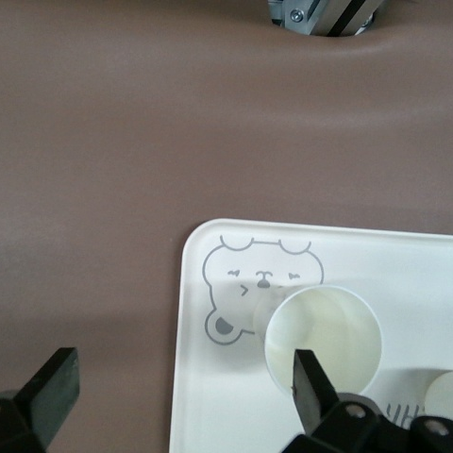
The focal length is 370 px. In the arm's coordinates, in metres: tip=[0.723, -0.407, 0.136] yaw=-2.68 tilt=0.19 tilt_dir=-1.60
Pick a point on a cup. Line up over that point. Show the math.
Cup: pixel (326, 320)
Spot straight below the gripper: (181, 321)
Offset right in the image ~ 0.119 m
Offset up in the image ~ -0.003 m
Image right, in the arm's axes = (cos(yaw), sin(yaw)) = (cos(-2.68), sin(-2.68)) = (-0.895, -0.445)
Image up, in the arm's axes = (-sin(yaw), cos(yaw)) = (0.445, -0.895)
Move = offset right * image right + offset up * image up = 0.119 * (-0.895, -0.445) + (-0.003) * (0.445, -0.895) = (-0.108, -0.050) m
Target = tip + move = (0.723, -0.407) + (-0.108, -0.050) = (0.615, -0.457) m
Distance to move = sqrt((-0.108)**2 + (-0.050)**2) = 0.119 m
Lined up already (within 0.02 m)? 0.119 >= 0.02, so no
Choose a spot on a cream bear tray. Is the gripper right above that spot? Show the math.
Cream bear tray: pixel (435, 290)
Spot straight below the gripper: (181, 321)
Offset right in the image ~ 0.223 m
Offset up in the image ~ 0.019 m
Image right, in the arm's axes = (cos(yaw), sin(yaw)) = (cos(-2.68), sin(-2.68)) = (-0.895, -0.445)
Image up, in the arm's axes = (-sin(yaw), cos(yaw)) = (0.445, -0.895)
Move = offset right * image right + offset up * image up = 0.223 * (-0.895, -0.445) + 0.019 * (0.445, -0.895) = (-0.191, -0.116) m
Target = tip + move = (0.723, -0.407) + (-0.191, -0.116) = (0.532, -0.523) m
Distance to move = sqrt((-0.191)**2 + (-0.116)**2) = 0.223 m
Lined up (within 0.02 m)? 0.223 >= 0.02, so no
